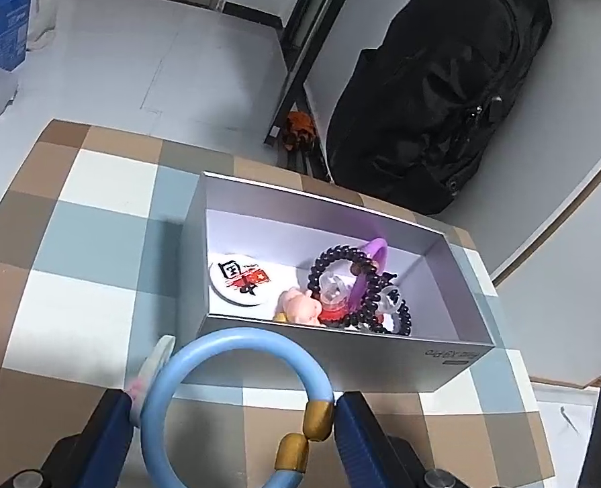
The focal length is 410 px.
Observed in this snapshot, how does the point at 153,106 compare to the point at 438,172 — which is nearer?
the point at 438,172

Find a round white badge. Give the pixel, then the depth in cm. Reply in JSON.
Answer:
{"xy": [241, 281], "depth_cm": 25.1}

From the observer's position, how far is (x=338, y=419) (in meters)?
0.110

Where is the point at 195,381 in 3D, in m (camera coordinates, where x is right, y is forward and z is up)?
(-0.052, 0.196, -0.069)

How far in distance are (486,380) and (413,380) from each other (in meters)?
0.105

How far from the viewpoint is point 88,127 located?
0.303 m

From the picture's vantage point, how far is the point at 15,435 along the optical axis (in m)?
0.136

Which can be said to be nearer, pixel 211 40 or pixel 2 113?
pixel 2 113

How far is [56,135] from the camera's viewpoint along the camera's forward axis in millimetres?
281

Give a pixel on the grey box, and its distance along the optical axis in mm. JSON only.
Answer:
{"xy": [340, 355], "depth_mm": 198}

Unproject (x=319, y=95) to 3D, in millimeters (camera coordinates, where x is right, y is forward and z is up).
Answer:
(75, 1321, 494)

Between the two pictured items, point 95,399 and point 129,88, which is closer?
point 95,399

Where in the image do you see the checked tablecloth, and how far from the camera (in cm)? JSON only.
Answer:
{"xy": [72, 311], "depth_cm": 19.3}

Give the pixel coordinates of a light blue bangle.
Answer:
(236, 425)

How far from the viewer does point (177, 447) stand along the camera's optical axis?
0.171 metres

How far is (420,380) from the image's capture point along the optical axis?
9.63 inches

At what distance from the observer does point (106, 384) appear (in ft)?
0.576

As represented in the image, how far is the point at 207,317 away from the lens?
0.158m

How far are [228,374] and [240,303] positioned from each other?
0.056m

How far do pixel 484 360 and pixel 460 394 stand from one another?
0.055 m

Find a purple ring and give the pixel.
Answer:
(375, 252)

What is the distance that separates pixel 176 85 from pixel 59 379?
131.2 centimetres
